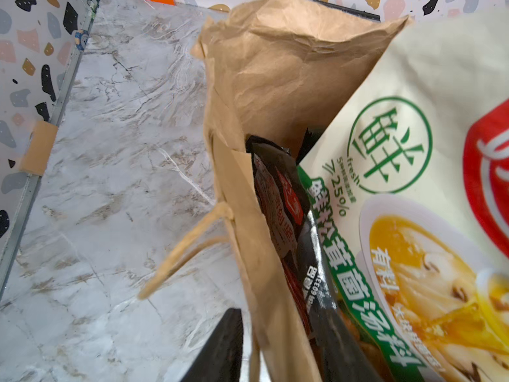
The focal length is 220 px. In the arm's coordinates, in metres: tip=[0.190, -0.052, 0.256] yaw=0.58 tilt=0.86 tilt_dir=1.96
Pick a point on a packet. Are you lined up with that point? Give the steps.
Packet: at (450, 175)
Spot straight below the gripper: (247, 295)
Error right in the image ≈ 0.055 m
Error up in the image ≈ 0.049 m
Image right, in the arm's axes = (cos(yaw), sin(yaw)) = (cos(0.58), sin(0.58)) = (0.836, 0.548)
Image up, in the arm's axes = (-sin(yaw), cos(yaw)) = (-0.548, 0.836)
Move = error right × image right + error up × image up = 0.055 × (0.836, 0.548) + 0.049 × (-0.548, 0.836) = (0.019, 0.071) m
New position = tip + move = (0.190, -0.052) + (0.019, 0.071) = (0.209, 0.019) m
Distance to move = √(0.019² + 0.071²) = 0.073 m
Lined up (within 0.02 m)? 0.073 ≥ 0.02, so no
